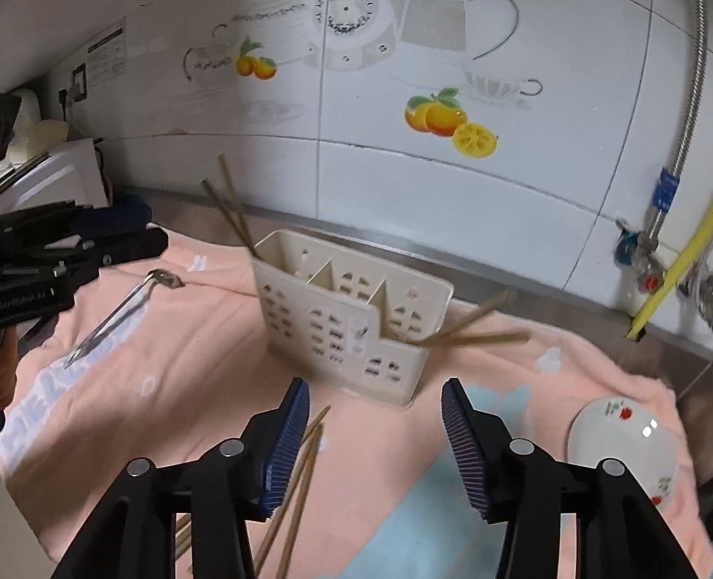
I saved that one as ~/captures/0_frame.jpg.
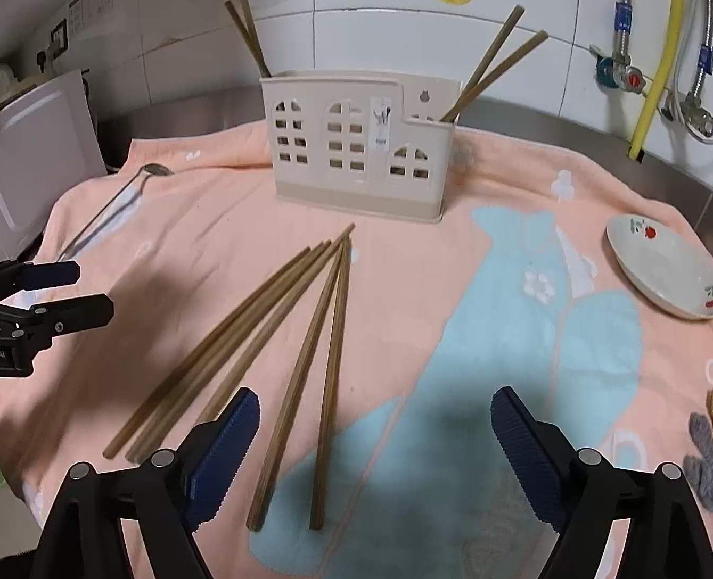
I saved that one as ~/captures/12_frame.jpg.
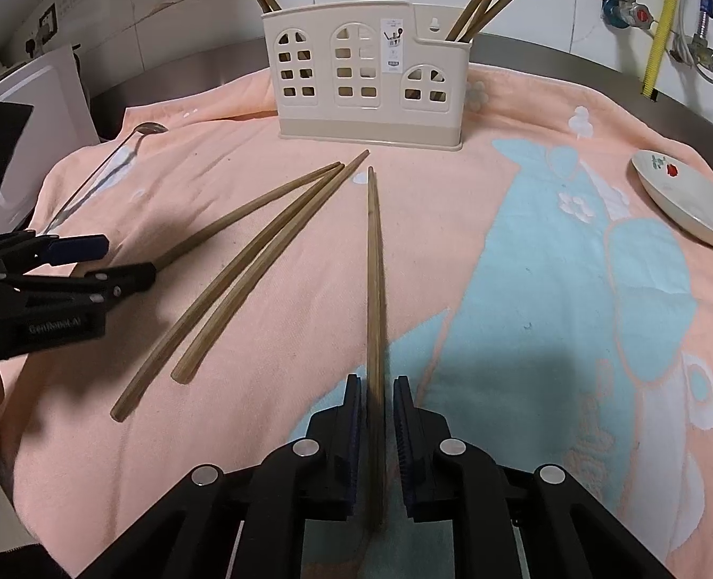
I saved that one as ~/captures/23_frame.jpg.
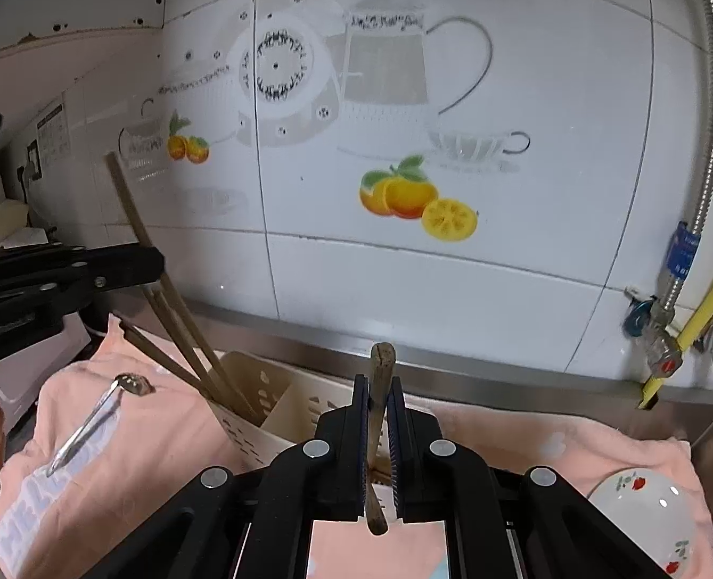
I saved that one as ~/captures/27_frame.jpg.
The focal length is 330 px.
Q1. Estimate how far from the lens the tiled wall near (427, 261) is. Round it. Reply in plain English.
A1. Somewhere near 11 inches.

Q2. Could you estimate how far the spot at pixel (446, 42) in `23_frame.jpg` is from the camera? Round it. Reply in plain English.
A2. Maybe 8 inches.

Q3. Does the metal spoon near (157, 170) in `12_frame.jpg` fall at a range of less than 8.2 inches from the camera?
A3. No.

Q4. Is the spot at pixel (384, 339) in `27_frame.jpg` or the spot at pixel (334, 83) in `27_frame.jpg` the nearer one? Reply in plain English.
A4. The nearer one is the spot at pixel (334, 83) in `27_frame.jpg`.

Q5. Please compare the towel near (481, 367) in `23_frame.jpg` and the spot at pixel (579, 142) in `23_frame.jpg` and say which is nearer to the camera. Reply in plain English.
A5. The towel near (481, 367) in `23_frame.jpg`, it seems.

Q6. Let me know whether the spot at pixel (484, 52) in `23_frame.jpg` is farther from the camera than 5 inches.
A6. Yes.

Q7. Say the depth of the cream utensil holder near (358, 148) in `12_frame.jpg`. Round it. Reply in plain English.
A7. Roughly 12 inches from the viewpoint.

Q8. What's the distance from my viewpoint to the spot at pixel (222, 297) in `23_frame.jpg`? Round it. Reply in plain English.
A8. Somewhere near 7 inches.

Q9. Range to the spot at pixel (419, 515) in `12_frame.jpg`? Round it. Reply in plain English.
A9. Approximately 5 inches.

